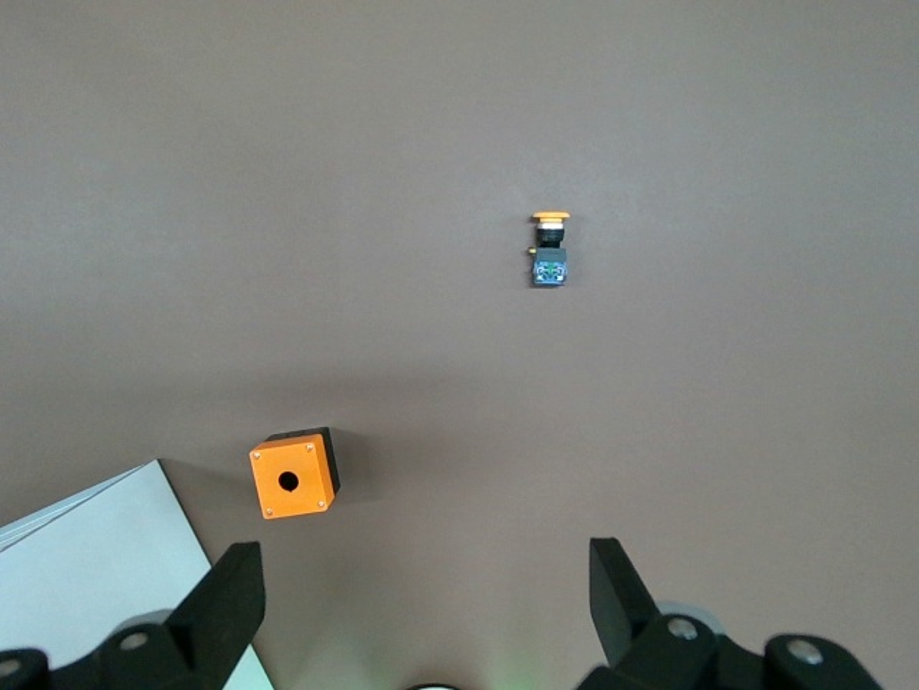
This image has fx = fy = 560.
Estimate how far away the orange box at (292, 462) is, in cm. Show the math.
Actual size: about 8.8 cm
Opposite edges: (287, 433), (303, 514)
Size in pixels = sqrt((303 - 287)^2 + (514 - 433)^2) = 83 px
Distance from the camera = focal length * actual size / size in pixels = 560 * 8.8 / 83 = 59.4 cm
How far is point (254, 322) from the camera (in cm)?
63.0
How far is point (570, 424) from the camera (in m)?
0.64
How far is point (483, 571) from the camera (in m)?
0.67
